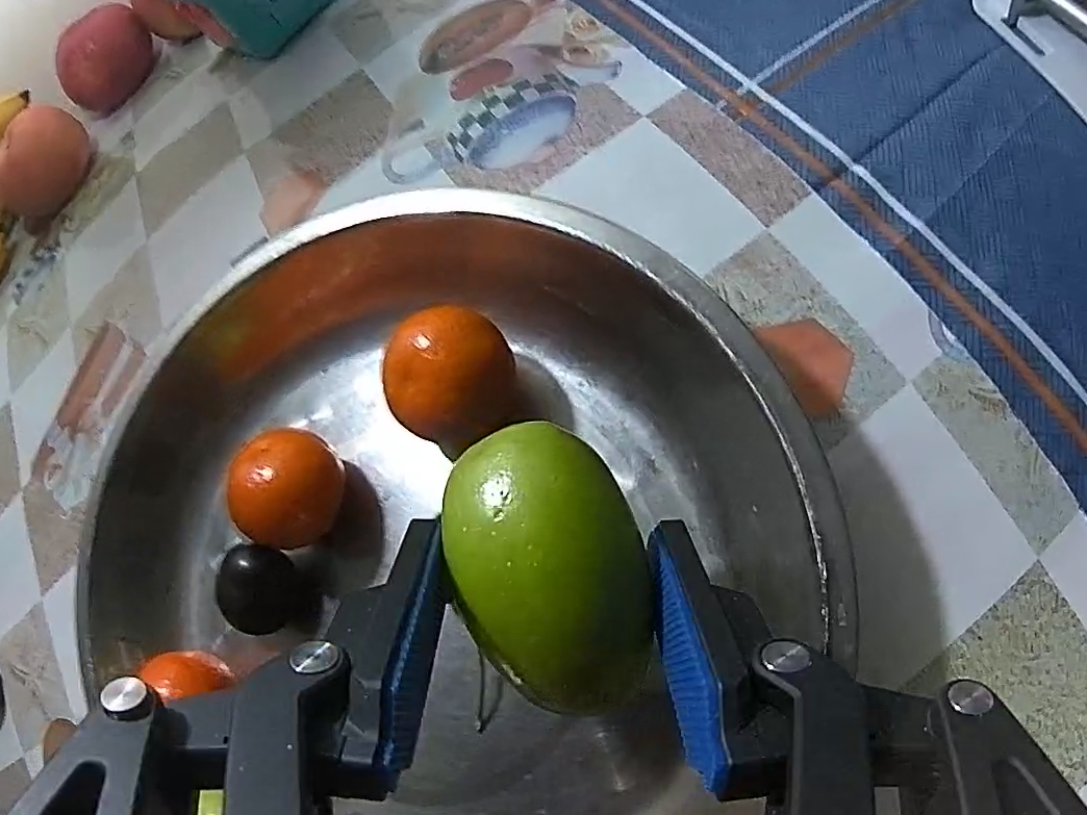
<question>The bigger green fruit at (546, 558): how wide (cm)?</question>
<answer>About 3.3 centimetres across.</answer>
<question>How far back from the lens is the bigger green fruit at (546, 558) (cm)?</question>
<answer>Roughly 10.0 centimetres.</answer>
